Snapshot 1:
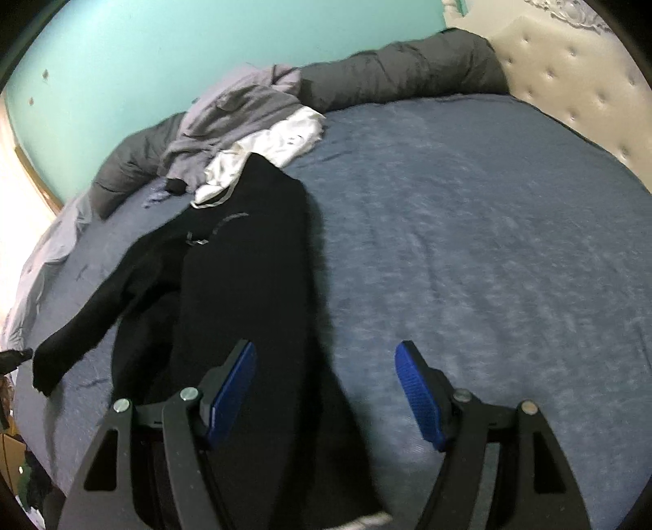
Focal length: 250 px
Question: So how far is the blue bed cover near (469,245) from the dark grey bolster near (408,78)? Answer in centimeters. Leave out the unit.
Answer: 65.1

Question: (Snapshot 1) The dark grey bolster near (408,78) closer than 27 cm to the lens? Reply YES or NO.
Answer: NO

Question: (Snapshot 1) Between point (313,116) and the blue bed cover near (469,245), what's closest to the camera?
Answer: blue bed cover near (469,245)

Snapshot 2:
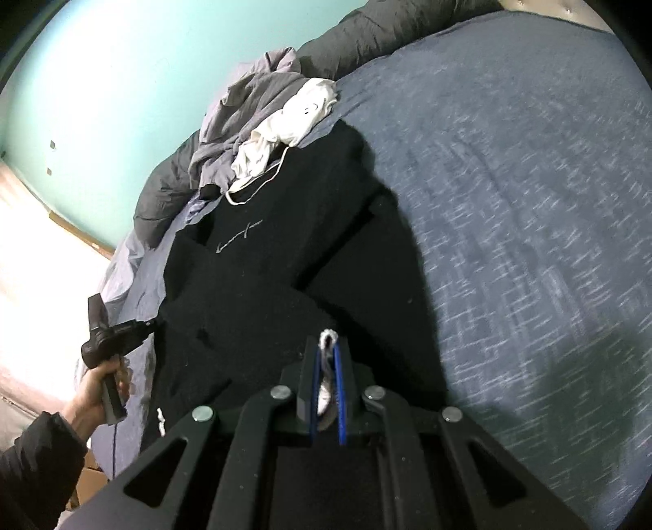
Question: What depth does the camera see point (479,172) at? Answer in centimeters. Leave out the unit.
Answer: 15.6

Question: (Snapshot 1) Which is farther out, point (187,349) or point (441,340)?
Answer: point (187,349)

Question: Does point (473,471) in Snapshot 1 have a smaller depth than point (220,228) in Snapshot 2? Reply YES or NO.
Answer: YES

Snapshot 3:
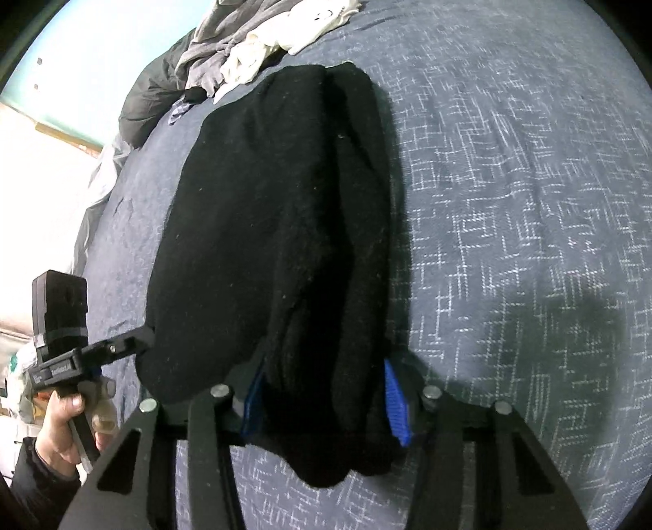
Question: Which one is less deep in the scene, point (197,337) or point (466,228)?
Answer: point (466,228)

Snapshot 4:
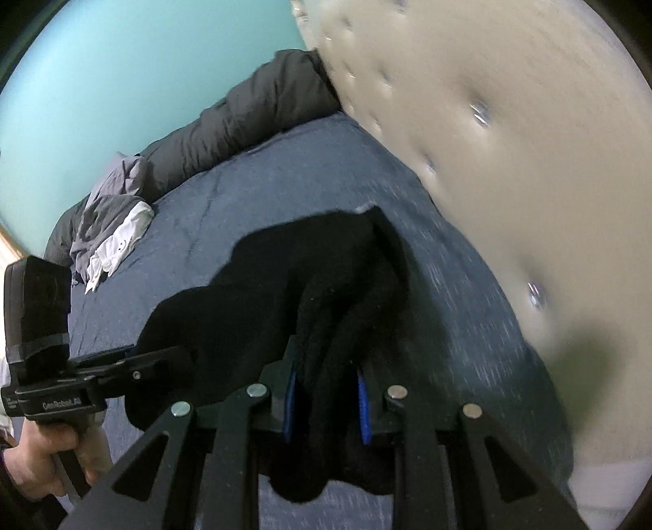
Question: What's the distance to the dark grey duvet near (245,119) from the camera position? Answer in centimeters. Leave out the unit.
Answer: 57.1

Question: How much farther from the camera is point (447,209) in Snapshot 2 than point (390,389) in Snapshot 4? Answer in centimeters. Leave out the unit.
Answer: 8.9

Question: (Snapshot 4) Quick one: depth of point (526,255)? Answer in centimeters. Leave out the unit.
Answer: 13.3

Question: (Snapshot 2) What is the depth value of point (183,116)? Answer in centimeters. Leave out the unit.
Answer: 89.3

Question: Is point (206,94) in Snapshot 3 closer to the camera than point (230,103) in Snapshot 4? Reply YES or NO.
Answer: YES

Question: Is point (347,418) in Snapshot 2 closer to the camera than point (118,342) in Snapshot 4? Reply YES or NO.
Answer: YES

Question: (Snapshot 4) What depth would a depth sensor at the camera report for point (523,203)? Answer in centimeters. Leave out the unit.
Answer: 11.8

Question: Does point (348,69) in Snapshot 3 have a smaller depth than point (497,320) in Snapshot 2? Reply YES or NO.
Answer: NO

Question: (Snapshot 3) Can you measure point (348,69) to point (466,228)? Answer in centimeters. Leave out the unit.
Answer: 16.3

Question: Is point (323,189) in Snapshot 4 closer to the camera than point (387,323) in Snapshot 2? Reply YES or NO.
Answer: NO

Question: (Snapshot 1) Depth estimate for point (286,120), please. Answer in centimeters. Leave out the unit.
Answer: 52.3

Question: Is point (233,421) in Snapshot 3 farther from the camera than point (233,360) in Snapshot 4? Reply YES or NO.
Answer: NO

